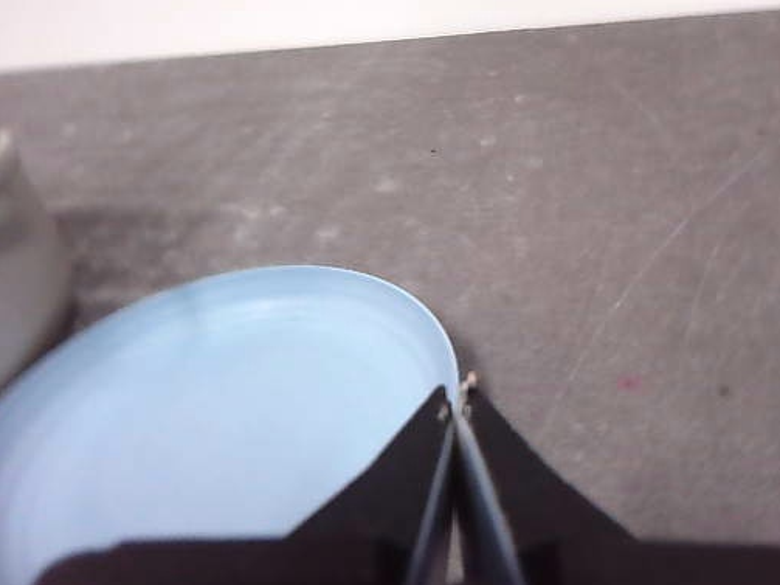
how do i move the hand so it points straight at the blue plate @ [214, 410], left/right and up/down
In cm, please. 10.7 cm to the left, then 9.9 cm down
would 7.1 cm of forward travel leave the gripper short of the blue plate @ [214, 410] Yep
